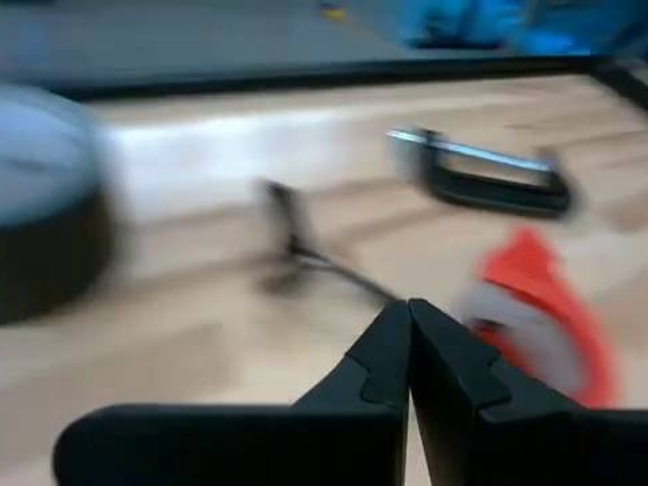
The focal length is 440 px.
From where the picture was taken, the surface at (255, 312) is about 264 mm away.
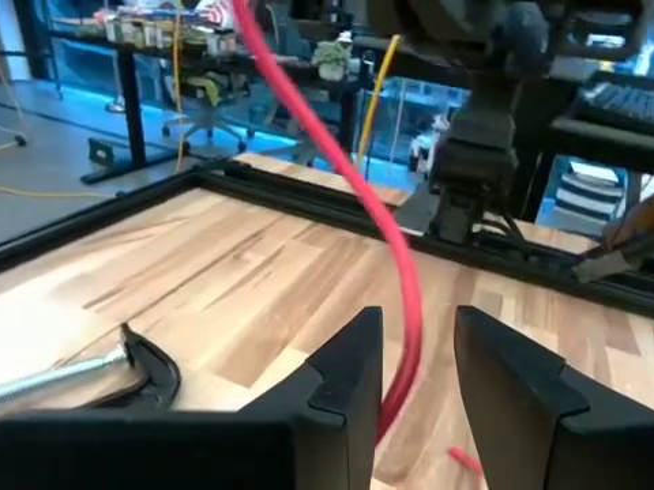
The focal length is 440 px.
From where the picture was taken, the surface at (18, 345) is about 349 mm away.
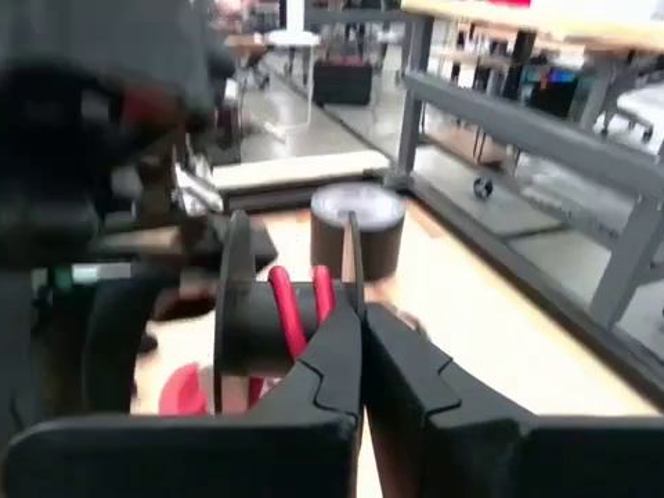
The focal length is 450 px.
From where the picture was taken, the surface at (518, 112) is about 1488 mm away.
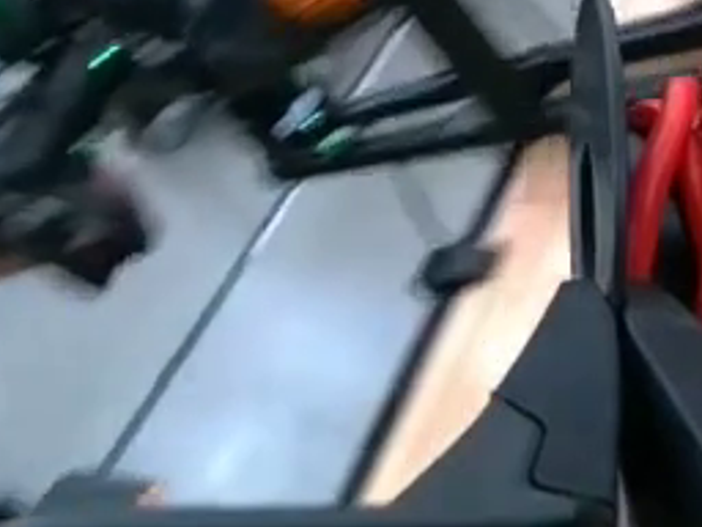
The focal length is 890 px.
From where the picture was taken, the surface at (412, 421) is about 463 mm away.
